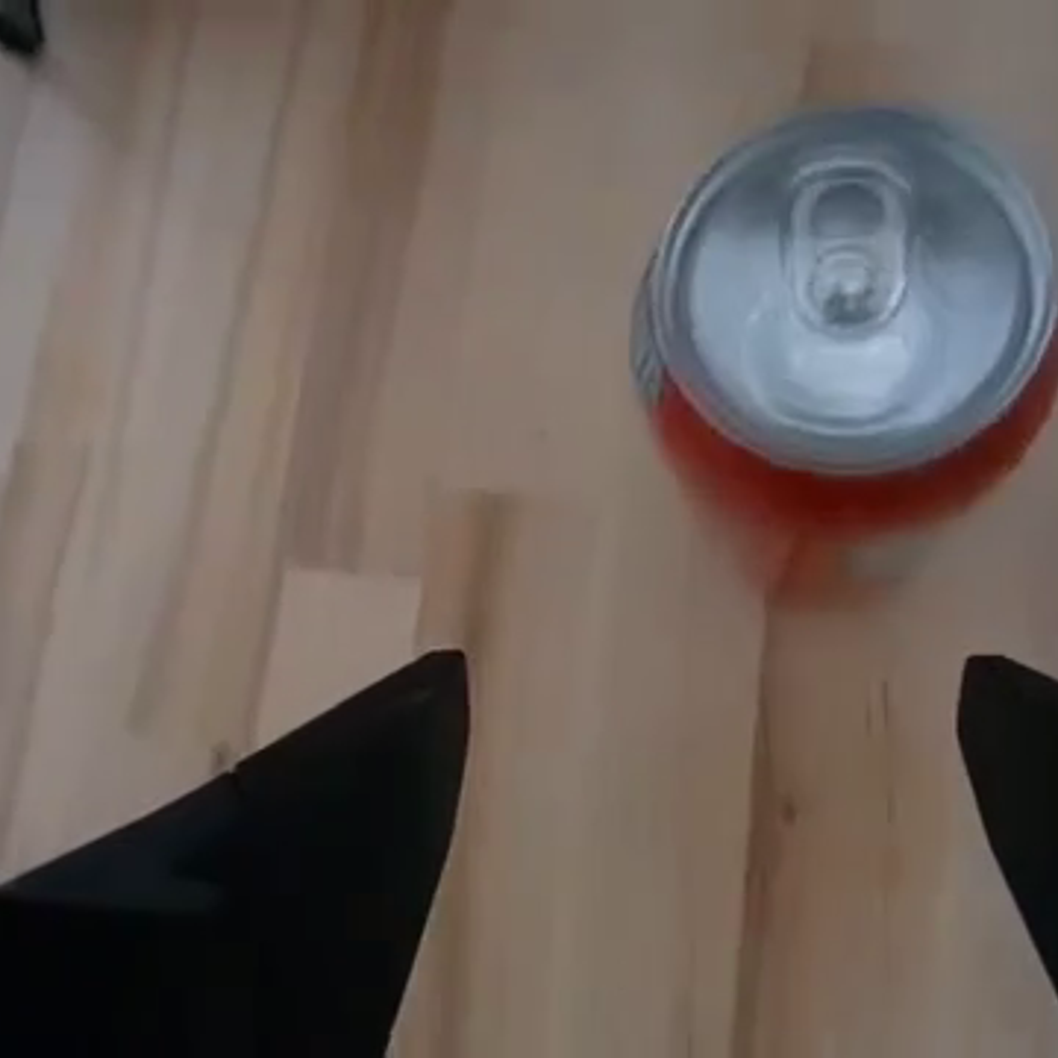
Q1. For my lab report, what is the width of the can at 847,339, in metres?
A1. ~0.062 m

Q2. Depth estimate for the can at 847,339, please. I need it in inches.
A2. ~5.2 in

